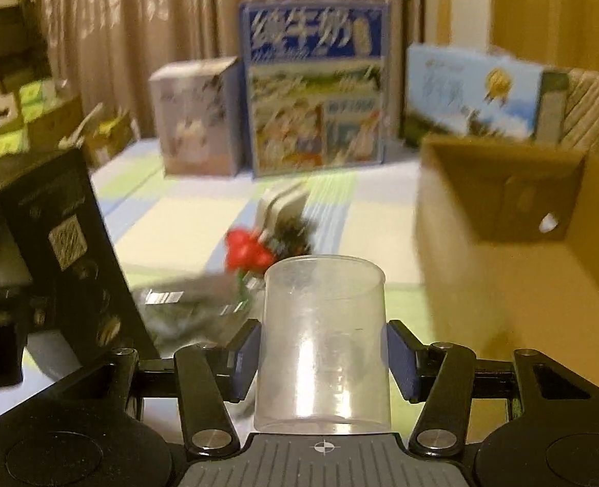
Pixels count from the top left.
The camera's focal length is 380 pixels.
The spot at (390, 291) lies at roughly 379 millimeters from the camera.
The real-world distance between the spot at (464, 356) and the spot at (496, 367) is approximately 9 millimeters.
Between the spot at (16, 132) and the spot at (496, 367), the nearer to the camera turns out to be the spot at (496, 367).
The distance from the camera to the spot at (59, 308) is 134 millimeters.
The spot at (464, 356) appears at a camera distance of 86 millimeters.
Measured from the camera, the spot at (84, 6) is 1393 millimeters away.
